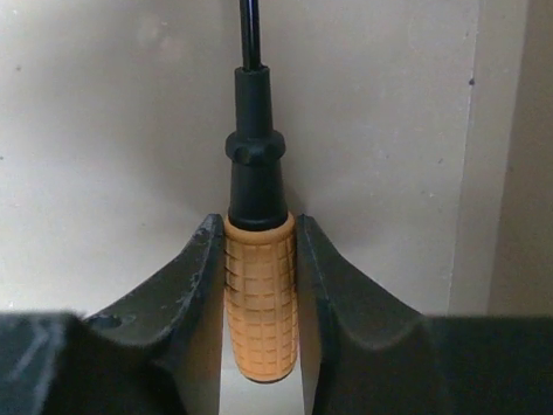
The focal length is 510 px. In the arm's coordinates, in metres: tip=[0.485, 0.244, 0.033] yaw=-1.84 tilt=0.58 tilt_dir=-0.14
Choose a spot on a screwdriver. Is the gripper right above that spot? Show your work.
Screwdriver: at (262, 311)
Going straight down, the gripper lands at: (264, 224)
Offset right in the picture: about 0.001 m
Offset up in the picture: about -0.017 m
Picture right, in the arm's axes = (cos(yaw), sin(yaw)) = (cos(-1.84), sin(-1.84)) = (-0.266, -0.964)
Picture up, in the arm's axes = (-sin(yaw), cos(yaw)) = (0.964, -0.266)
Move = offset right * picture right + offset up * picture up = 0.001 * (-0.266, -0.964) + (-0.017) * (0.964, -0.266) = (-0.017, 0.004) m
New position = tip + move = (0.485, 0.244) + (-0.017, 0.004) = (0.468, 0.248) m
Length of the move = sqrt((-0.017)^2 + 0.004^2) = 0.017 m
Lined up (within 0.02 m)? 0.017 < 0.02, so yes
